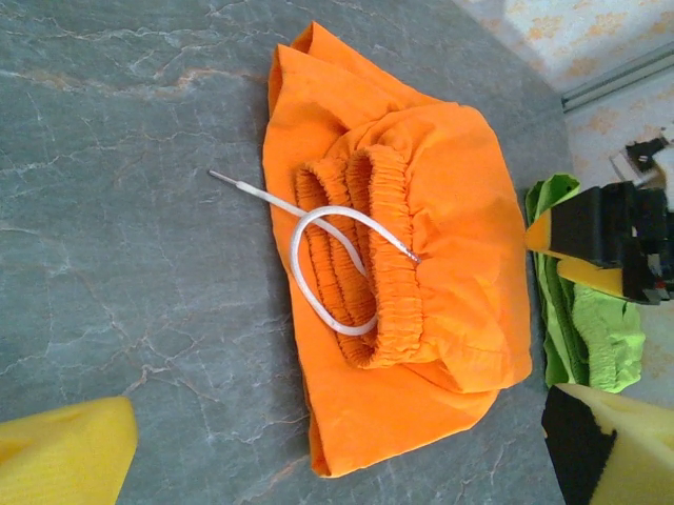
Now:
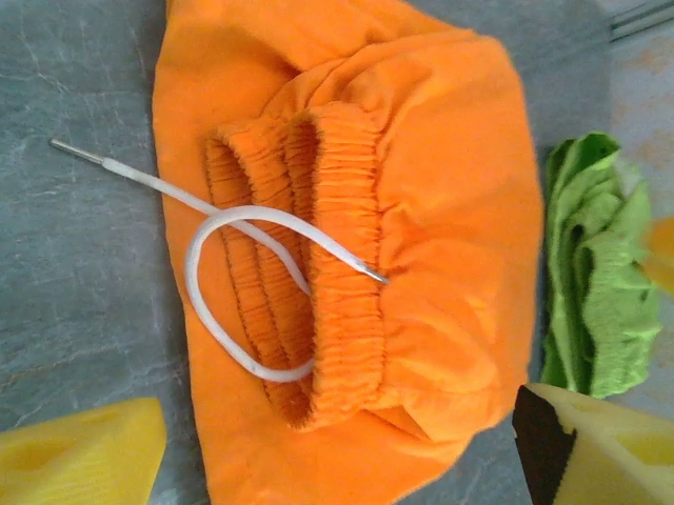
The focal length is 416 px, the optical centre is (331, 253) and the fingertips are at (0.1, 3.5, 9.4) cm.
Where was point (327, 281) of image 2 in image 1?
[382, 257]
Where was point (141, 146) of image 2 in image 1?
[255, 176]
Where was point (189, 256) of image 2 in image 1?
[292, 239]
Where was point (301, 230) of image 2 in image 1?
[365, 221]
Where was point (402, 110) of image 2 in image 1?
[419, 150]
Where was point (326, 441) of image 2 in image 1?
[384, 384]
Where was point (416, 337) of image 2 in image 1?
[443, 300]
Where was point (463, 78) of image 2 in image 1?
[456, 132]
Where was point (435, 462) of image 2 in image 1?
[465, 414]
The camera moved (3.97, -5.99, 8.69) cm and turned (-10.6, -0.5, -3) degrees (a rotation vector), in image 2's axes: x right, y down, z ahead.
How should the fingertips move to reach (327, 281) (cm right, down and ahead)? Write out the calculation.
Same point in image 1: (382, 257)
Lens distortion: small
Corrected for the turn = (382, 257) rotated by (10.6, 0.5, 3) degrees = (388, 182)
Parallax in y = 182 - 281 = -99 px
Pixels from centre = 182 - 253 = -71 px
Depth = (focal length × move down - pixels from centre × move ahead) / parallax = (416 × (-5.99) - (-71) × 8.69) / (-99) = (-2491.84 - (-616.99)) / (-99) = -1874.85 / (-99) = 18.9 cm
Right of the camera = (x - centre x) × depth / focal length = (327 - 331) × 18.9 / 416 = -0.2 cm
Down from the camera = (y - centre y) × depth / focal length = (281 - 253) × 18.9 / 416 = 1.3 cm
From the fingertips = (right, down, depth) - fingertips = (-0.2, 1.3, 18.9) - (0.1, 3.5, 9.4) = (-0.3, -2.2, 9.5) cm
Would closing now pinch that exact spot? no
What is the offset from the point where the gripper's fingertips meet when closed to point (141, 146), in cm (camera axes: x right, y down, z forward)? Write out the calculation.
Same point in image 1: (255, 176)
Lens distortion: small
Corrected for the turn = (255, 176) rotated by (10.6, 0.5, 3) degrees = (261, 89)
Parallax in x = 261 - 141 = 120 px
Pixels from centre = 261 - 331 = -70 px
Depth = (focal length × move right - pixels from centre × move ahead) / parallax = (416 × 3.97 - (-70) × 8.69) / 120 = (1651.52 - (-608.3)) / 120 = 2259.82 / 120 = 18.8 cm
Right of the camera = (x - centre x) × depth / focal length = (141 - 331) × 18.8 / 416 = -8.6 cm
Down from the camera = (y - centre y) × depth / focal length = (146 - 253) × 18.8 / 416 = -4.8 cm
From the fingertips = (right, down, depth) - fingertips = (-8.6, -4.8, 18.8) - (0.1, 3.5, 9.4) = (-8.7, -8.3, 9.4) cm
Would closing now pinch that exact spot? no
